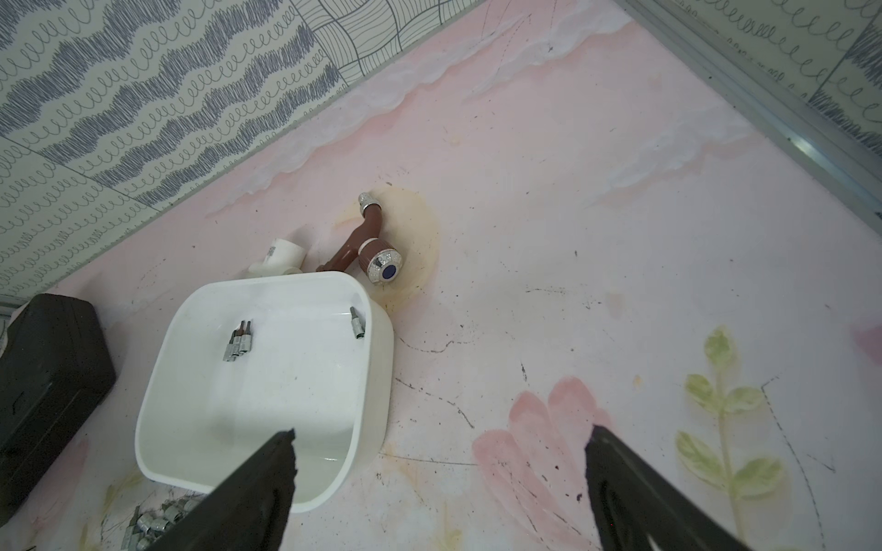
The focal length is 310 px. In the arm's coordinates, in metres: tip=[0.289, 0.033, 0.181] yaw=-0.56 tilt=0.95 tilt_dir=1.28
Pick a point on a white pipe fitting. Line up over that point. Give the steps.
White pipe fitting: pixel (281, 255)
Spot straight below the gripper: (513, 432)
Error right in the image ~ -0.233 m
Error up in the image ~ 0.161 m
Image right, in the arm's axes = (cos(yaw), sin(yaw)) = (cos(-0.56), sin(-0.56)) = (0.847, -0.531)
Image up, in the arm's axes = (-sin(yaw), cos(yaw)) = (0.531, 0.847)
Move = error right * image right + error up * image up = -0.233 * (0.847, -0.531) + 0.161 * (0.531, 0.847) = (-0.112, 0.260) m
New position = tip + move = (0.289, 0.033) + (-0.112, 0.260) = (0.177, 0.293) m
Distance to move = sqrt((-0.112)**2 + 0.260**2) = 0.283 m
Lined up already (within 0.02 m)? 0.283 >= 0.02, so no
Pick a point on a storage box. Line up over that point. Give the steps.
Storage box: pixel (372, 372)
Spot straight below the gripper: (513, 432)
Error right in the image ~ -0.094 m
Error up in the image ~ 0.038 m
Image right, in the arm's axes = (cos(yaw), sin(yaw)) = (cos(-0.56), sin(-0.56)) = (0.847, -0.531)
Image up, in the arm's axes = (-sin(yaw), cos(yaw)) = (0.531, 0.847)
Move = error right * image right + error up * image up = -0.094 * (0.847, -0.531) + 0.038 * (0.531, 0.847) = (-0.059, 0.082) m
New position = tip + move = (0.289, 0.033) + (-0.059, 0.082) = (0.230, 0.115) m
Distance to move = sqrt((-0.059)**2 + 0.082**2) = 0.101 m
Lined up already (within 0.02 m)? 0.101 >= 0.02, so no
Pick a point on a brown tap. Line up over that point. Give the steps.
Brown tap: pixel (370, 244)
Spot straight below the gripper: (513, 432)
Error right in the image ~ -0.119 m
Error up in the image ~ 0.153 m
Image right, in the arm's axes = (cos(yaw), sin(yaw)) = (cos(-0.56), sin(-0.56)) = (0.847, -0.531)
Image up, in the arm's axes = (-sin(yaw), cos(yaw)) = (0.531, 0.847)
Move = error right * image right + error up * image up = -0.119 * (0.847, -0.531) + 0.153 * (0.531, 0.847) = (-0.020, 0.193) m
New position = tip + move = (0.289, 0.033) + (-0.020, 0.193) = (0.269, 0.226) m
Distance to move = sqrt((-0.020)**2 + 0.193**2) = 0.194 m
Lined up already (within 0.02 m)? 0.194 >= 0.02, so no
